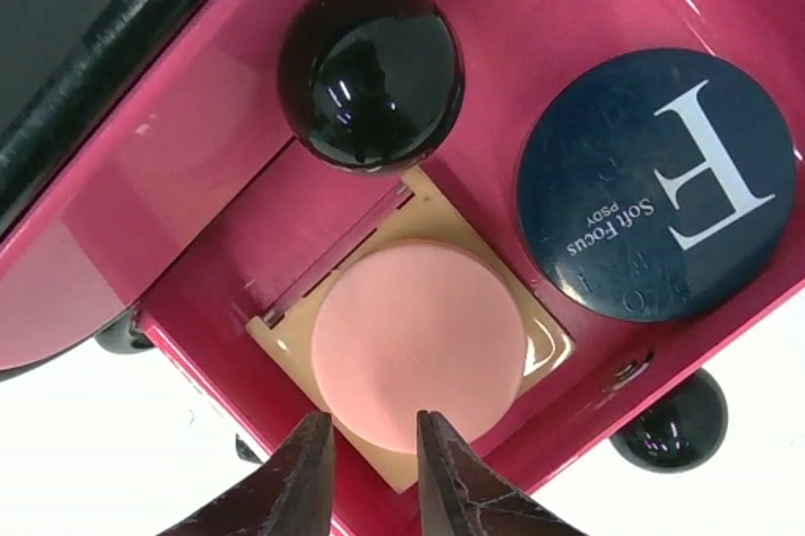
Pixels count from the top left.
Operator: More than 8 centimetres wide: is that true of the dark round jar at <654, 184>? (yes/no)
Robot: No
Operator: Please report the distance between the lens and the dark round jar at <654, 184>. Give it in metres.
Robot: 0.161 metres
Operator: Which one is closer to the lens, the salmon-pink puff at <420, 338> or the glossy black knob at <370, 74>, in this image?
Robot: The glossy black knob
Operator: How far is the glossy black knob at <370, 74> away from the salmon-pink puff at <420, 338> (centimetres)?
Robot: 8.6 centimetres
